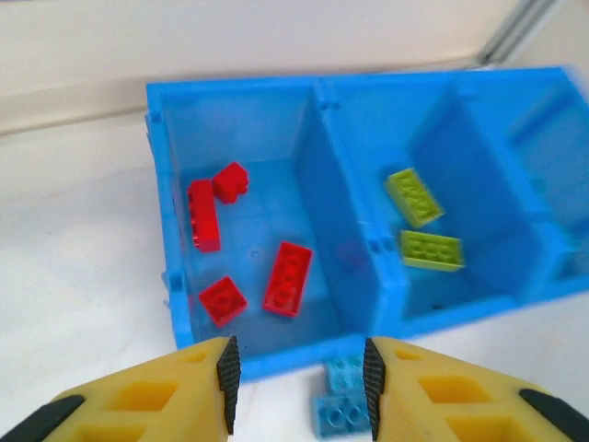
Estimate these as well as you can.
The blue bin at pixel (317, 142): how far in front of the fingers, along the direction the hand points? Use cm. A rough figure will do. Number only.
26
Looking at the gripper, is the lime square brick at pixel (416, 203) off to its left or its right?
right
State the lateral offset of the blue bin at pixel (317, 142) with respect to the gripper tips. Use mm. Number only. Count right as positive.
17
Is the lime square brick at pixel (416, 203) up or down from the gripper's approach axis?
down
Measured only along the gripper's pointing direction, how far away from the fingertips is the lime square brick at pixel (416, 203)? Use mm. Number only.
300
